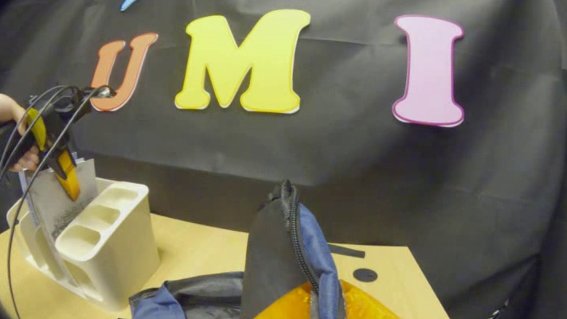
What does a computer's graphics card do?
It processes and renders the images that are shown on the screen.
whether the wooden table at [201, 253] is farther from the viewer than point [402, 64]
(Y/N)
Y
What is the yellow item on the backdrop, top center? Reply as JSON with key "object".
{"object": "letter M"}
Distance of point [514, 197] relative to point [402, 64]? (in centimetres) Number only.
45.9
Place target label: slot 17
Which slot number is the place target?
The place target is slot 17.
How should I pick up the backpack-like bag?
Grip the fabric firmly near the top and lift slowly, so that it doesn't slip or tip over.
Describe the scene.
A light wooden table stands in front of a black backdrop decorated with colorful cutout letters. On the table are a cream-colored holder with several compartments and a blue, black and orange fabric bag. At the left, a hand is near a black and yellow tool with dark cables.
Camera-to-point [514, 197] range? (in centimetres) Number only.
45.1
